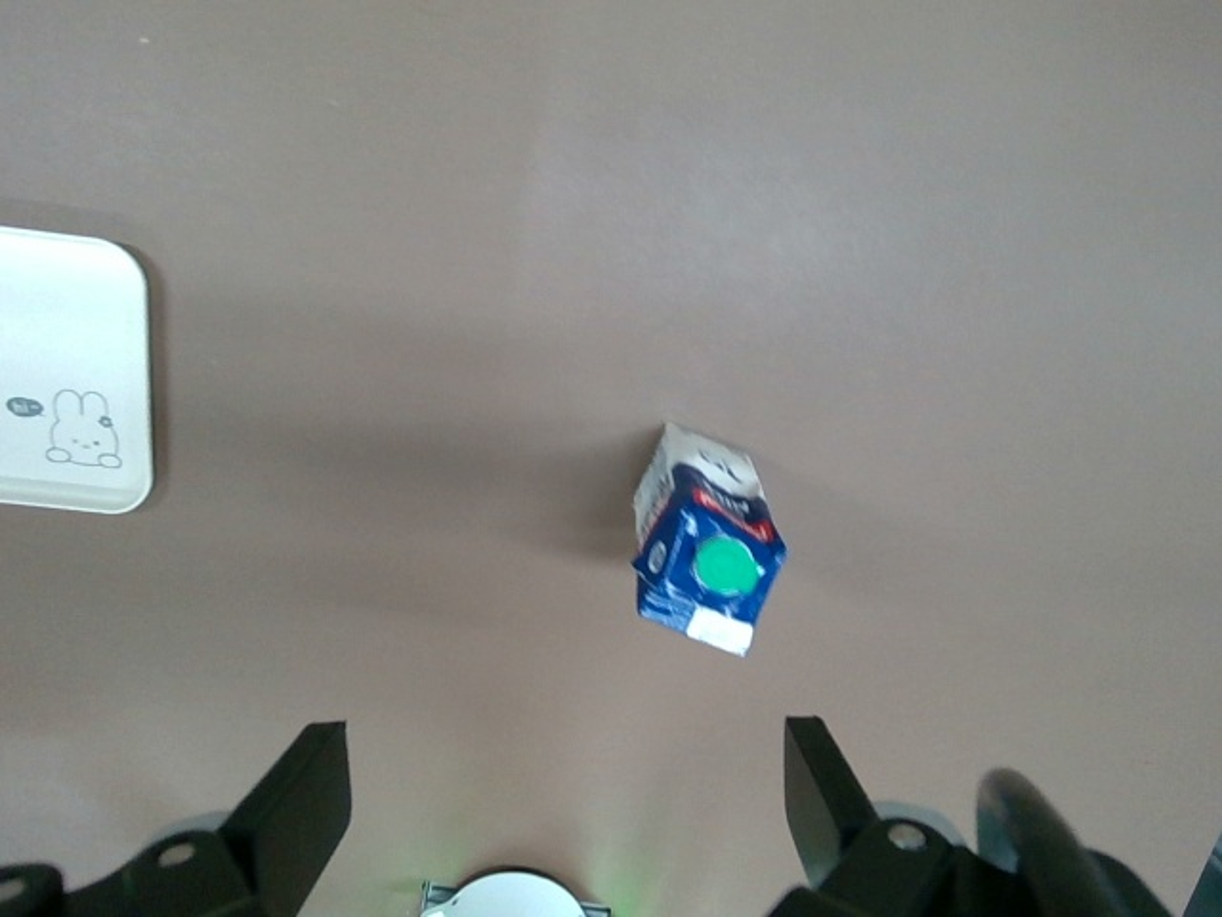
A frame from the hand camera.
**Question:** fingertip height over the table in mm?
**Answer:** about 454 mm

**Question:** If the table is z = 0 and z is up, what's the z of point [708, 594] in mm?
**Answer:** about 201 mm

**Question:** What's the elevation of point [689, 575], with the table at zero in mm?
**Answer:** about 199 mm

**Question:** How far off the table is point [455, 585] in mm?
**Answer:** about 0 mm

